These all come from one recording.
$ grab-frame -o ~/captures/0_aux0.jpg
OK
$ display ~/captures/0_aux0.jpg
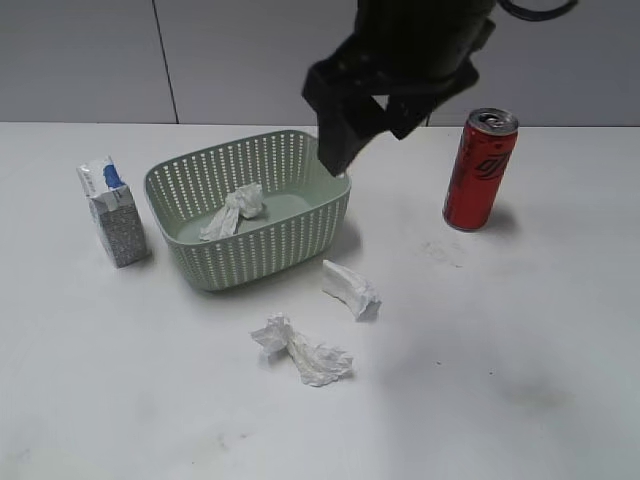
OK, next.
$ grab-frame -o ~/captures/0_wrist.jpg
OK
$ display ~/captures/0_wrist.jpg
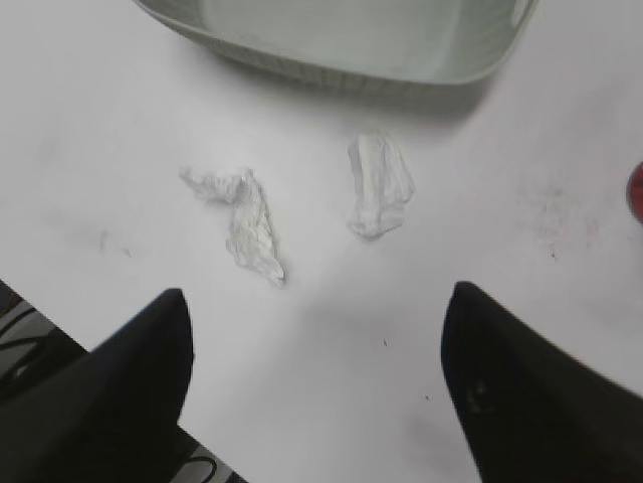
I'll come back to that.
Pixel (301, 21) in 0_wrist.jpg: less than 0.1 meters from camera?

No

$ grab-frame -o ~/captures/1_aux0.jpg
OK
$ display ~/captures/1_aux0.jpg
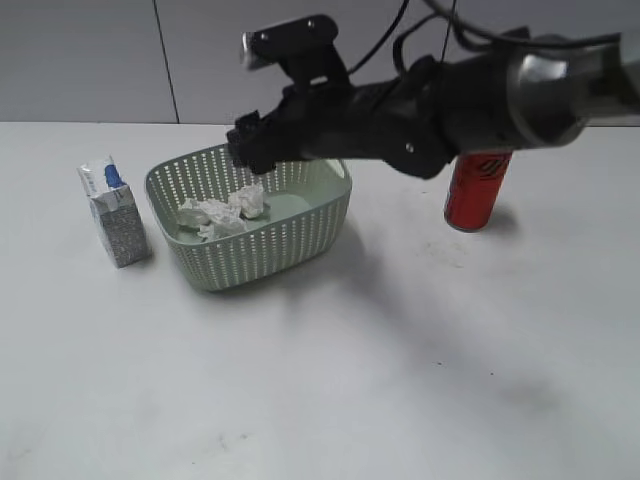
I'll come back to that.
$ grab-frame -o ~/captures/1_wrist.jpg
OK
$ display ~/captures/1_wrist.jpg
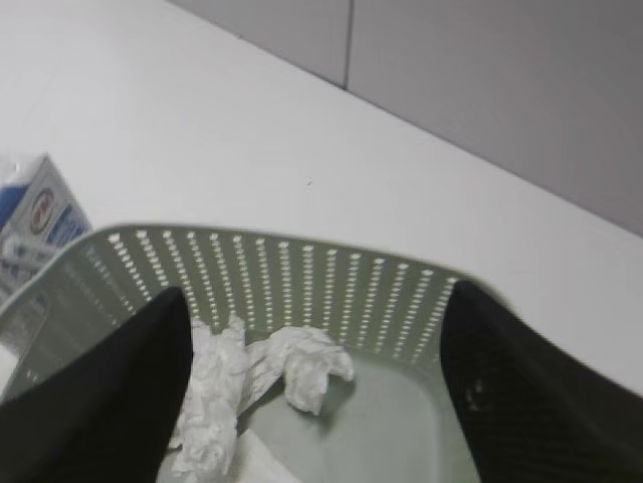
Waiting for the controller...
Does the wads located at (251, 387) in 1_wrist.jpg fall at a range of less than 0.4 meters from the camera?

Yes

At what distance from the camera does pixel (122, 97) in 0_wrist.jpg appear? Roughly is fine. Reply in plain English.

About 0.34 meters.

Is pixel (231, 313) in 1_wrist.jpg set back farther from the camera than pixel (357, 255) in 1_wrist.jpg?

Yes

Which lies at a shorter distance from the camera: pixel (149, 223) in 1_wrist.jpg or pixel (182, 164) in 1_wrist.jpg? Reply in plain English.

Pixel (149, 223) in 1_wrist.jpg, by the look of it.

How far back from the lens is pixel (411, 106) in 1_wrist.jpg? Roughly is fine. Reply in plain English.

I'd say 0.38 meters.

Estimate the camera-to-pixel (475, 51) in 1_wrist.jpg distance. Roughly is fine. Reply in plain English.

Somewhere near 0.32 meters.

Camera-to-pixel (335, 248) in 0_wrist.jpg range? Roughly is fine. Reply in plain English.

Around 0.34 meters.

